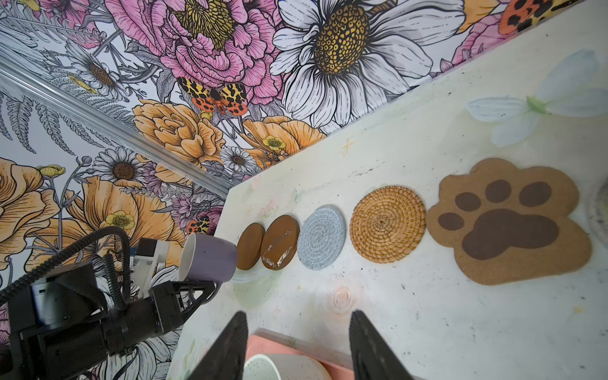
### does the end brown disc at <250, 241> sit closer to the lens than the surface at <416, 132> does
nope

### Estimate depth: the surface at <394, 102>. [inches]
15.1 in, roughly.

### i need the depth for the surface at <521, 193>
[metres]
Estimated at 0.206 m.

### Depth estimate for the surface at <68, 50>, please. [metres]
0.459 m or so.

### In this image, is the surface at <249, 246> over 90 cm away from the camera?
nope

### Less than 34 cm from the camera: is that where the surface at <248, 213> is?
nope

